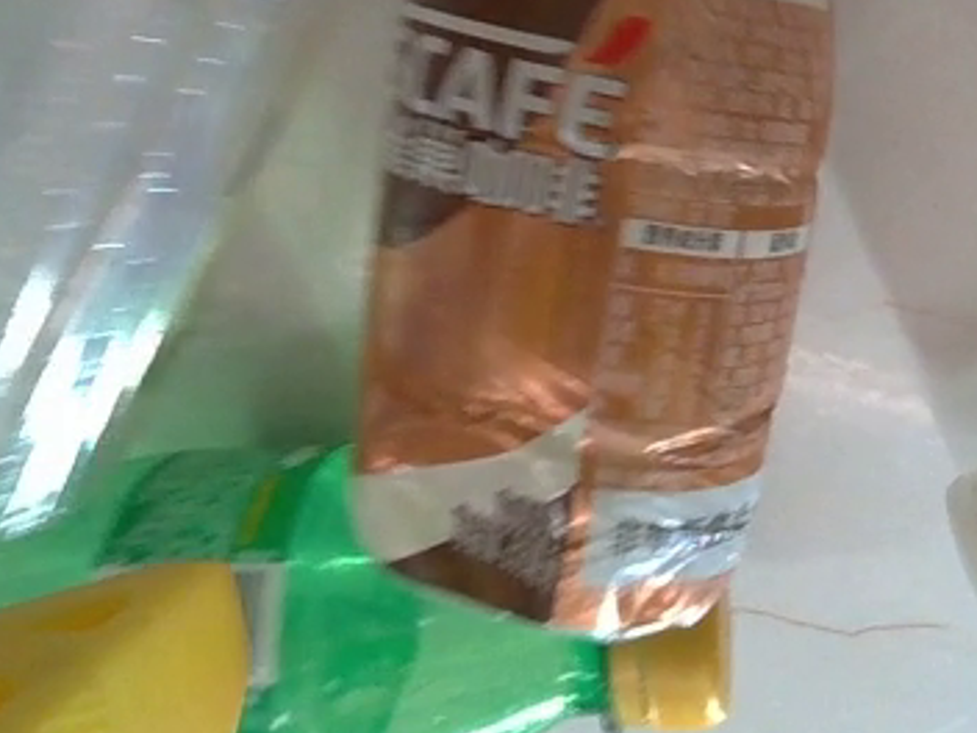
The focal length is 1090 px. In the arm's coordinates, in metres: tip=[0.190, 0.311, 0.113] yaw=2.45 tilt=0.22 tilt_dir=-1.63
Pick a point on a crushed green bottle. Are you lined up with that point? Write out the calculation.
Crushed green bottle: pixel (384, 678)
Where the gripper would land: (680, 420)
Gap right in the image ≈ -0.042 m
Gap up in the image ≈ -0.048 m
Image right, in the arm's axes = (cos(yaw), sin(yaw)) = (cos(2.45), sin(2.45)) = (-0.770, 0.638)
Image up, in the arm's axes = (-sin(yaw), cos(yaw)) = (-0.638, -0.770)
Move = gap right * image right + gap up * image up = -0.042 * (-0.770, 0.638) + (-0.048) * (-0.638, -0.770) = (0.063, 0.010) m
Target = tip + move = (0.190, 0.311) + (0.063, 0.010) = (0.253, 0.321) m
Length of the move = sqrt(0.063^2 + 0.010^2) = 0.064 m
Lined up (within 0.02 m)? 0.064 >= 0.02, so no
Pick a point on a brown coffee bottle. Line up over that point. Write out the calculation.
Brown coffee bottle: pixel (606, 204)
Where the gripper would land: (680, 420)
Gap right in the image ≈ -0.010 m
Gap up in the image ≈ 0.026 m
Image right, in the arm's axes = (cos(yaw), sin(yaw)) = (cos(2.45), sin(2.45)) = (-0.770, 0.638)
Image up, in the arm's axes = (-sin(yaw), cos(yaw)) = (-0.638, -0.770)
Move = gap right * image right + gap up * image up = -0.010 * (-0.770, 0.638) + 0.026 * (-0.638, -0.770) = (-0.009, -0.026) m
Target = tip + move = (0.190, 0.311) + (-0.009, -0.026) = (0.181, 0.285) m
Length of the move = sqrt((-0.009)^2 + (-0.026)^2) = 0.028 m
Lined up already (within 0.02 m)? 0.028 >= 0.02, so no
